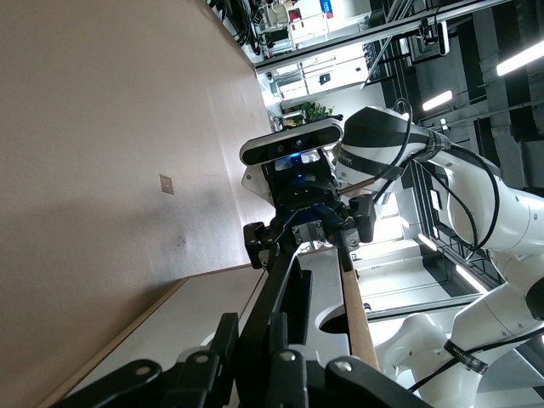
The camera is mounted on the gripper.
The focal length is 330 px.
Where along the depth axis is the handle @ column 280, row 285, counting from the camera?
~18.6 centimetres
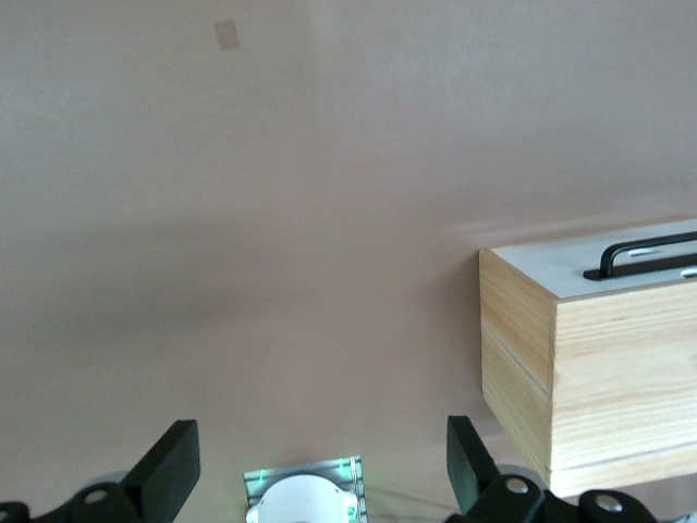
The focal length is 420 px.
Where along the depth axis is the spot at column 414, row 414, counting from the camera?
~69.1 centimetres
